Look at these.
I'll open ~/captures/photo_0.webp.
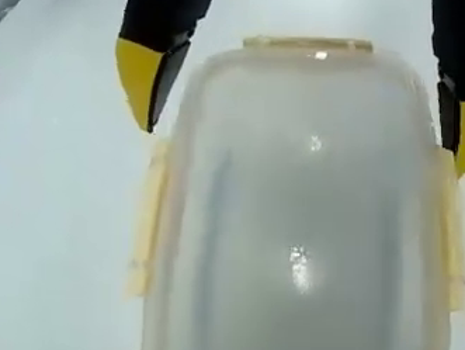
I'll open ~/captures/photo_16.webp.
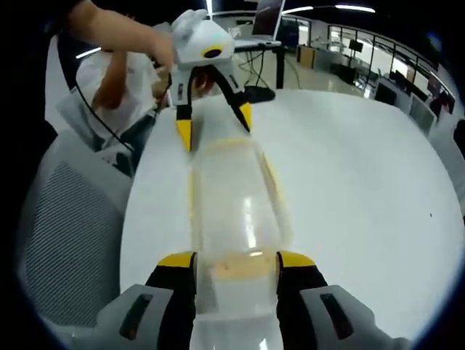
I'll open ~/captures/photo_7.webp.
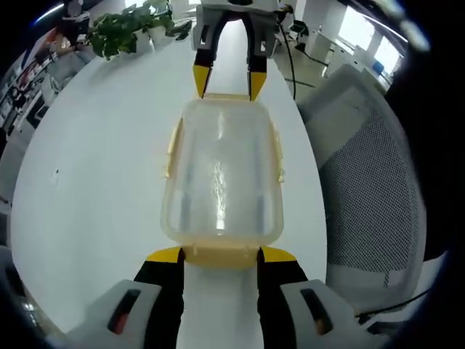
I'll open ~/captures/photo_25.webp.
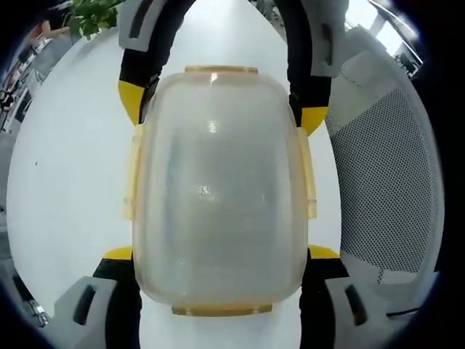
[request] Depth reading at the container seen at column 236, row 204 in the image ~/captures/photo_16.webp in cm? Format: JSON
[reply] {"estimate_cm": 19.3}
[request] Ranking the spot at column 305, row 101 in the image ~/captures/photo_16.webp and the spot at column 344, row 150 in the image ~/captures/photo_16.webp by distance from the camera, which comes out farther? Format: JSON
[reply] {"estimate": "spot at column 305, row 101 in the image ~/captures/photo_16.webp"}
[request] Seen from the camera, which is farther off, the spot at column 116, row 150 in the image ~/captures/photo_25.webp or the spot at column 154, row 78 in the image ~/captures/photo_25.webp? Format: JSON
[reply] {"estimate": "spot at column 116, row 150 in the image ~/captures/photo_25.webp"}
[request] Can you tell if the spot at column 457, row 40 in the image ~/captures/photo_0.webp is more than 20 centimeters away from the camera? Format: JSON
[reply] {"estimate": false}
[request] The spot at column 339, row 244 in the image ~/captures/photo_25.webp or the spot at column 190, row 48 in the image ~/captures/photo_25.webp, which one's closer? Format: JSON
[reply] {"estimate": "spot at column 339, row 244 in the image ~/captures/photo_25.webp"}
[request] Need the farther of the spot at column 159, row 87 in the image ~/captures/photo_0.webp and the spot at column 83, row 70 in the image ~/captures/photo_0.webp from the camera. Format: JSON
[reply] {"estimate": "spot at column 83, row 70 in the image ~/captures/photo_0.webp"}
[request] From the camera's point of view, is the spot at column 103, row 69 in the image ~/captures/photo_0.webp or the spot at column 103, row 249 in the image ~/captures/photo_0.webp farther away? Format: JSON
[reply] {"estimate": "spot at column 103, row 69 in the image ~/captures/photo_0.webp"}
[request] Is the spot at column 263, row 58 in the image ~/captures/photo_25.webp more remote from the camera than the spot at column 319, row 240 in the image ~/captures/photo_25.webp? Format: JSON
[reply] {"estimate": true}
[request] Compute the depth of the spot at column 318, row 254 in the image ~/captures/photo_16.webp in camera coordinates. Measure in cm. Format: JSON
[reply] {"estimate_cm": 14.3}
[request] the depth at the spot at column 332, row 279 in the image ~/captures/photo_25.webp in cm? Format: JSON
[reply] {"estimate_cm": 5.4}
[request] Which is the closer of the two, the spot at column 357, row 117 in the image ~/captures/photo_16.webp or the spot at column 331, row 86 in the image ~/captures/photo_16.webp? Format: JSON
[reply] {"estimate": "spot at column 357, row 117 in the image ~/captures/photo_16.webp"}
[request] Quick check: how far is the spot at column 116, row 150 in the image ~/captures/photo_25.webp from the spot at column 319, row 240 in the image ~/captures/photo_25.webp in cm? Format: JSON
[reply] {"estimate_cm": 28.2}
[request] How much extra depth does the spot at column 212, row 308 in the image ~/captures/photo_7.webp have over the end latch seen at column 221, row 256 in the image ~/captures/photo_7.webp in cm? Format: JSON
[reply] {"estimate_cm": 3.9}
